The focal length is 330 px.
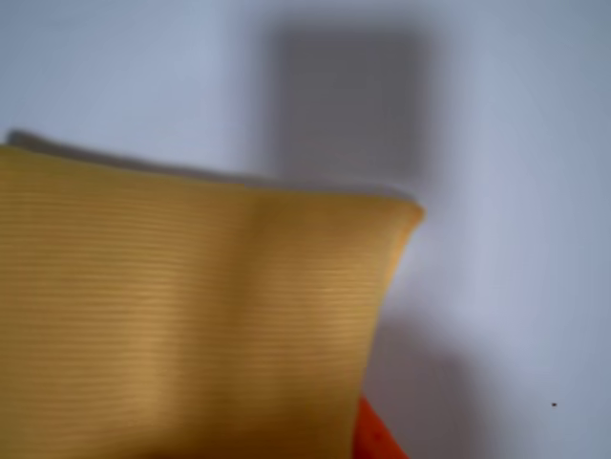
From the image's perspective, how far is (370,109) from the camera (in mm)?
82

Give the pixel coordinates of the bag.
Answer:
(190, 326)

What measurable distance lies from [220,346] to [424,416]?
0.059 m

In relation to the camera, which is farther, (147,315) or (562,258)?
(562,258)

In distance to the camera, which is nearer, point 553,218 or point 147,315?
point 147,315

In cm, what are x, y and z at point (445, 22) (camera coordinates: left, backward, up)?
(-3.6, -8.4, 5.4)

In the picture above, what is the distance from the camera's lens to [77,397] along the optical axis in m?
0.063

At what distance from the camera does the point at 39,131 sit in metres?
0.073

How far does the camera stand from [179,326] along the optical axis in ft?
0.217

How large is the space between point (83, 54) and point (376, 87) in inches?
2.66

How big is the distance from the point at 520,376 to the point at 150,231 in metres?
0.102

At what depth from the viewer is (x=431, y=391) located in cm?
8.8

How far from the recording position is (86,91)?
74 mm

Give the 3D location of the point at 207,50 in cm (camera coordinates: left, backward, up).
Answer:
(2.2, -7.7, 4.2)

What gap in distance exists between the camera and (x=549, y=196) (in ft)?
0.295

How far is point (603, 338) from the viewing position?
9.5 centimetres

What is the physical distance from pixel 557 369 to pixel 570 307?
1.8 cm
